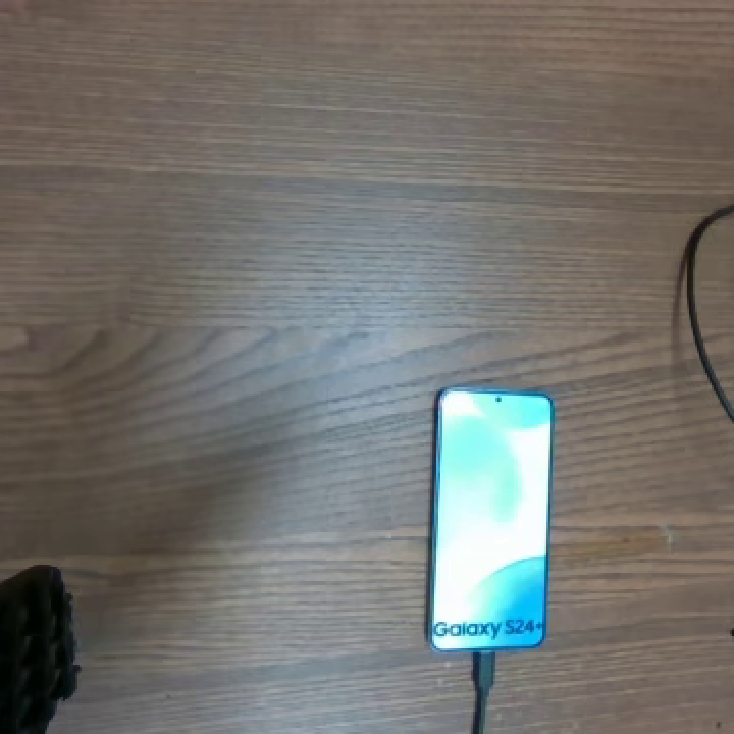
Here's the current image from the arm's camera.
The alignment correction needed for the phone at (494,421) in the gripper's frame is 6.2 cm to the right and 13.6 cm down.
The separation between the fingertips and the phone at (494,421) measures 31.8 cm.
